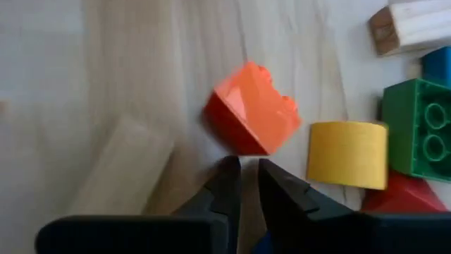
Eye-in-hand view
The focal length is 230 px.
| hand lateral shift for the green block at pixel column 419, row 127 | 0.086 m right |
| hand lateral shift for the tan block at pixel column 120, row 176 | 0.059 m left |
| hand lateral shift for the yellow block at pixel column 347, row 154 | 0.044 m right |
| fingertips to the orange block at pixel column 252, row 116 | 0.034 m |
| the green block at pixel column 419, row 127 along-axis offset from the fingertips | 0.011 m |
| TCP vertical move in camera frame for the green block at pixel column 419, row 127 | up |
